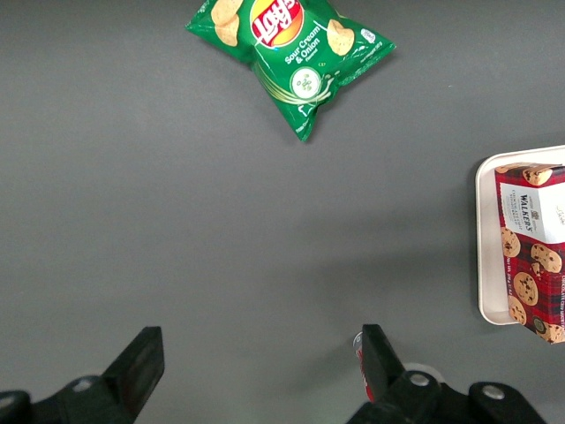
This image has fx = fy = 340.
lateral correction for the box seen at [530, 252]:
right
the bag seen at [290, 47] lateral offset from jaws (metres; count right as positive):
0.019
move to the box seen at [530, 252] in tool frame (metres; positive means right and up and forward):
(0.341, -0.043, 0.285)
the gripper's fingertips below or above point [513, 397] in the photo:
above
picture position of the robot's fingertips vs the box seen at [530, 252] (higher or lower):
lower
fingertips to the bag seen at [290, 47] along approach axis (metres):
0.267
